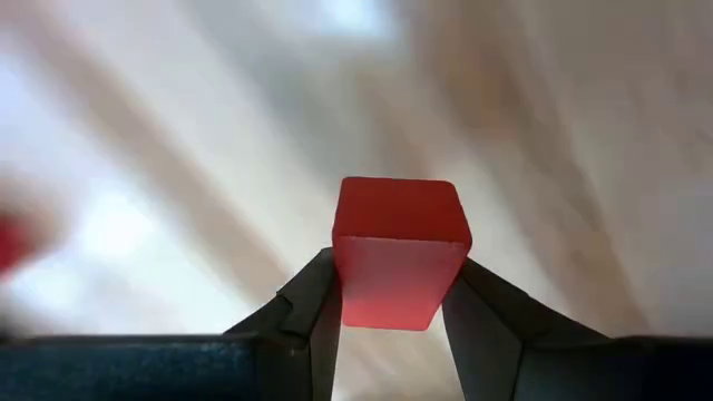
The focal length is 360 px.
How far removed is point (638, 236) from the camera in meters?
0.14

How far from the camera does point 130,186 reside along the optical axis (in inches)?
6.65

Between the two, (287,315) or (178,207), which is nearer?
(287,315)

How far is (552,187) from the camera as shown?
0.14m

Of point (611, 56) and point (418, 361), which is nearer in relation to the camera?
point (611, 56)

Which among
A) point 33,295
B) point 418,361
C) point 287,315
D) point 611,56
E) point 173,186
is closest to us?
point 287,315

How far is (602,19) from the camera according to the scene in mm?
107

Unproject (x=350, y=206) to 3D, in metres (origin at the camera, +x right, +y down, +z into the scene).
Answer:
(-0.002, 0.001, 0.083)

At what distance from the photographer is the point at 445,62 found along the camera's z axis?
119 millimetres

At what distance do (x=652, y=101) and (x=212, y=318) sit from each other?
0.759 feet

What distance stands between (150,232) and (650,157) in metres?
0.22

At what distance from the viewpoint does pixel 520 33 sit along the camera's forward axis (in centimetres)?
11.2

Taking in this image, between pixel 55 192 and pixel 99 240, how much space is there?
0.103 ft

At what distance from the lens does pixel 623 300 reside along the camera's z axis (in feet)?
0.53

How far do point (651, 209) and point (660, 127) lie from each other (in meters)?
0.03

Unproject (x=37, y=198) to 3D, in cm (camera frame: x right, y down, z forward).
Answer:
(-16.6, -0.3, 18.3)

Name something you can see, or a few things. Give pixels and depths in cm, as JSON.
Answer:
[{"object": "small red plastic toy brick", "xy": [398, 251], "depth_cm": 7.8}]

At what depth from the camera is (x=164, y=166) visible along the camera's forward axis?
0.525 feet
